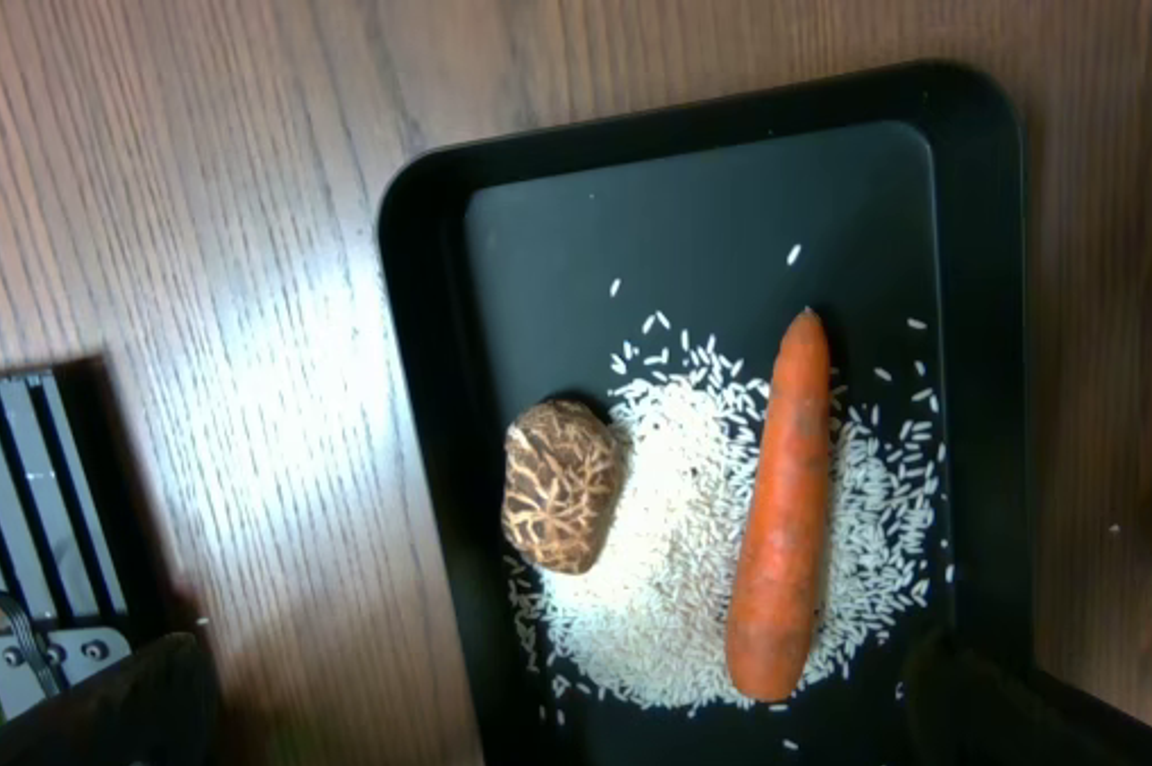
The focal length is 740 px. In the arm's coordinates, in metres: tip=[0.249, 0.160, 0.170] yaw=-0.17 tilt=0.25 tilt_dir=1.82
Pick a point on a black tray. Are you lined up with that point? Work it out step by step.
Black tray: pixel (860, 166)
Going straight down, the gripper lands at: (609, 395)
Error right in the picture ≈ 0.080 m
Error up in the picture ≈ 0.079 m
Picture right, in the arm's axes = (cos(yaw), sin(yaw)) = (cos(-0.17), sin(-0.17)) = (0.986, -0.169)
Picture up, in the arm's axes = (-sin(yaw), cos(yaw)) = (0.169, 0.986)
Move = error right · picture right + error up · picture up = 0.080 · (0.986, -0.169) + 0.079 · (0.169, 0.986) = (0.092, 0.064) m
New position = tip + move = (0.249, 0.160) + (0.092, 0.064) = (0.341, 0.224) m
Length of the move = √(0.092² + 0.064²) = 0.112 m
Lined up (within 0.02 m)? 0.112 ≥ 0.02, so no
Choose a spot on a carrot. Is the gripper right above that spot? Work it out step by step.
Carrot: pixel (774, 588)
Going straight down, the gripper lands at: (609, 395)
Error right in the picture ≈ 0.058 m
Error up in the picture ≈ -0.060 m
Picture right, in the arm's axes = (cos(yaw), sin(yaw)) = (cos(-0.17), sin(-0.17)) = (0.986, -0.169)
Picture up, in the arm's axes = (-sin(yaw), cos(yaw)) = (0.169, 0.986)
Move = error right · picture right + error up · picture up = 0.058 · (0.986, -0.169) + (-0.060) · (0.169, 0.986) = (0.047, -0.069) m
New position = tip + move = (0.249, 0.160) + (0.047, -0.069) = (0.296, 0.091) m
Length of the move = √(0.047² + (-0.069)²) = 0.083 m
Lined up (within 0.02 m)? 0.083 ≥ 0.02, so no
